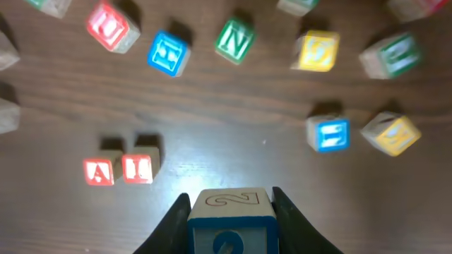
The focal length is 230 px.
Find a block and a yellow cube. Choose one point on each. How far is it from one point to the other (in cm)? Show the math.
Block: pixel (233, 224), depth ≈ 7.3 cm
Yellow cube: pixel (318, 44), depth ≈ 21.0 cm
Gap across the image ≈ 13.5 cm
Depth gap = 21.0 - 7.3 = 13.7 cm
Total distance = sqrt(gap across the image^2 + depth gap^2) = sqrt(13.5^2 + 13.7^2) = 19.2 cm
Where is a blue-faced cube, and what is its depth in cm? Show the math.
Location: (168, 56)
Edges: (152, 46), (185, 62)
Size in the image = sqrt((185 - 152)^2 + (62 - 46)^2) = 37 px
Real size ≈ 3.4 cm
Depth = focal length * real size / size in the image = 230 * 3.4 / 37 = 21.1 cm
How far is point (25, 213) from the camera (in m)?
0.291
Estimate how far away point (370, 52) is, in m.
0.222
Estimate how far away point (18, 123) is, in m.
0.264
